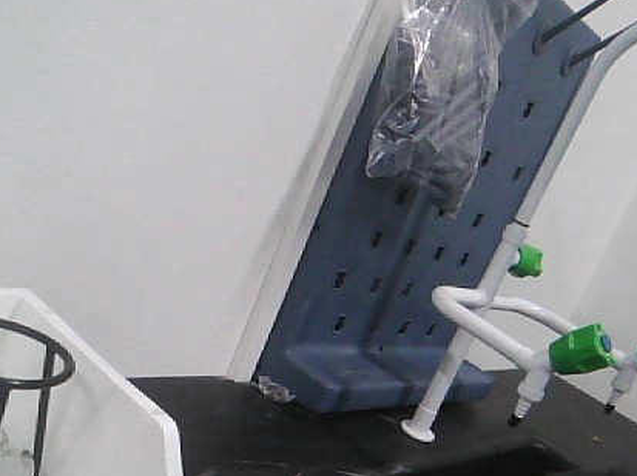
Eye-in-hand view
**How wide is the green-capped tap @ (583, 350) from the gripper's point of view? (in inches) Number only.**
2.1

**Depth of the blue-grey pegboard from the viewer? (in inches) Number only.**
37.5

